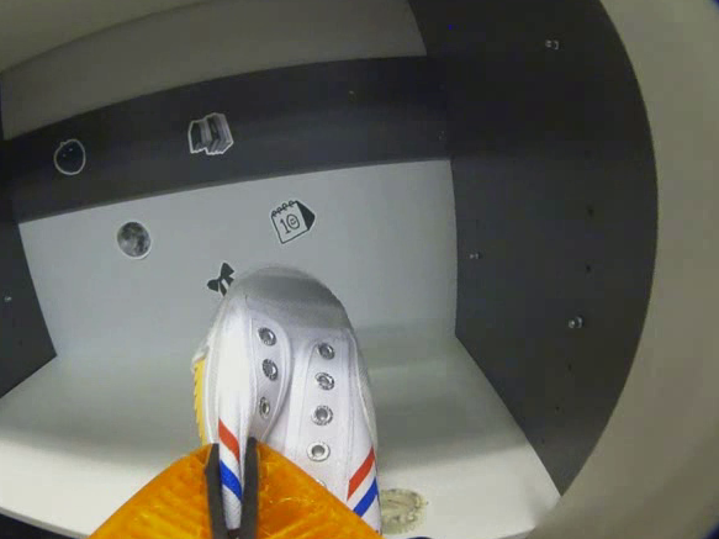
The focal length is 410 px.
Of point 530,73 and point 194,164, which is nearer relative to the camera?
point 530,73

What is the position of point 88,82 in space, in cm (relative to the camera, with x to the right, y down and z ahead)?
(-26.3, -23.4, 29.7)

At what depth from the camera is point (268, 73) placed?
327 millimetres

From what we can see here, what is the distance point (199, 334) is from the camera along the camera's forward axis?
0.394m

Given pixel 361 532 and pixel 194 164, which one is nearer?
pixel 361 532

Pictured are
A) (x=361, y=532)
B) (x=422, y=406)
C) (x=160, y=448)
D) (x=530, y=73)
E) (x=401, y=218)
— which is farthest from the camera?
(x=401, y=218)

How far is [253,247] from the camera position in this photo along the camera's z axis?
1.228ft

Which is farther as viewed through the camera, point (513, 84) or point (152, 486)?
point (513, 84)

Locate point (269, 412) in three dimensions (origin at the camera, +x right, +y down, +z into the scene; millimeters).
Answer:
(-31, 62, 138)

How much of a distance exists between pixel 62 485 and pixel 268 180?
1.138 ft

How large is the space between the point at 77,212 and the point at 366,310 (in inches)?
13.13

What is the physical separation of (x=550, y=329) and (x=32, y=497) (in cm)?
36.9

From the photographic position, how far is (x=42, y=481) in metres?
0.176

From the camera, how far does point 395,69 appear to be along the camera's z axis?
34.1 centimetres

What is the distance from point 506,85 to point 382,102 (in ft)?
0.519

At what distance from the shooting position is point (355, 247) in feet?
1.272

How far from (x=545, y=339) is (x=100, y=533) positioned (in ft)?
0.817

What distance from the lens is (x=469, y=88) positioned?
0.902 ft

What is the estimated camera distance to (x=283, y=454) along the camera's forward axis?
0.439 feet

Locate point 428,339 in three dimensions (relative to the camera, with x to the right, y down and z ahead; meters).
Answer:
(0.079, 0.085, 0.425)

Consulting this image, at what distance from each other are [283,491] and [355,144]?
1.089 feet

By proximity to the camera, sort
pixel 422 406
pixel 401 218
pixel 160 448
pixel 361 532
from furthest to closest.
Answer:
1. pixel 401 218
2. pixel 422 406
3. pixel 160 448
4. pixel 361 532

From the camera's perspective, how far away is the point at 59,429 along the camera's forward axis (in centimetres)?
24.2
